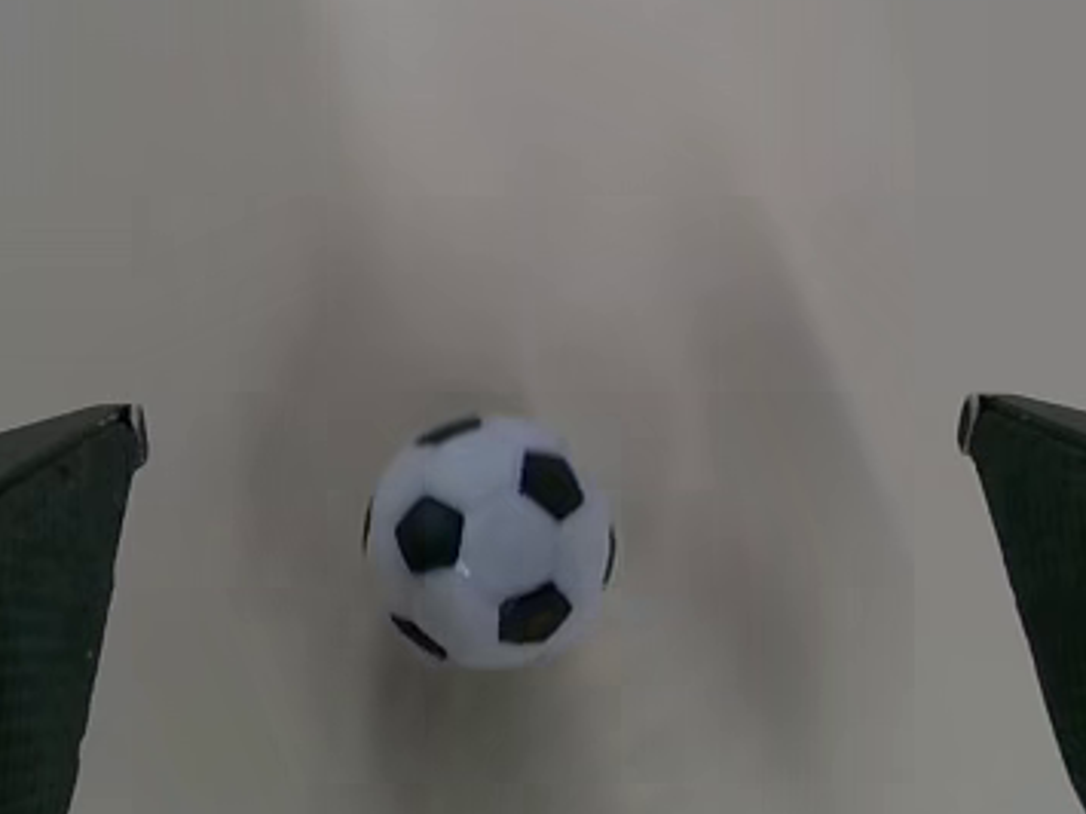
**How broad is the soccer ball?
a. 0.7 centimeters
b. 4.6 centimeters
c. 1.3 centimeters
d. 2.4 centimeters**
d. 2.4 centimeters

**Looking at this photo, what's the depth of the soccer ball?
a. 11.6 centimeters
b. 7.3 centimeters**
a. 11.6 centimeters

